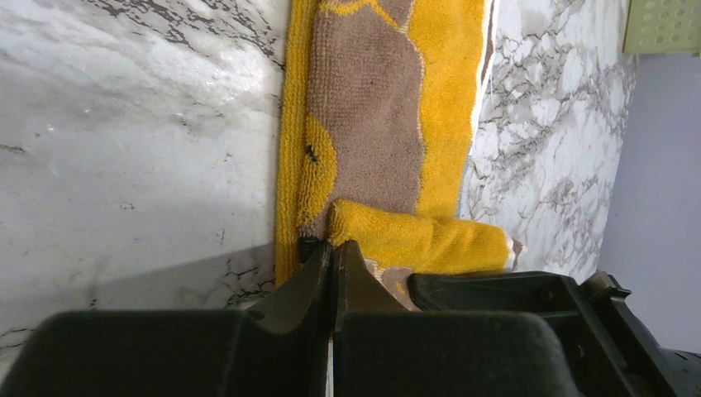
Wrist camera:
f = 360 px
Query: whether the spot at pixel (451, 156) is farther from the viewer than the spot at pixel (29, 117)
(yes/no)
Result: Yes
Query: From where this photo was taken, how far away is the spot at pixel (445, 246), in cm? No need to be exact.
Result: 18 cm
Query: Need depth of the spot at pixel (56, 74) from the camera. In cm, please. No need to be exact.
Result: 9 cm
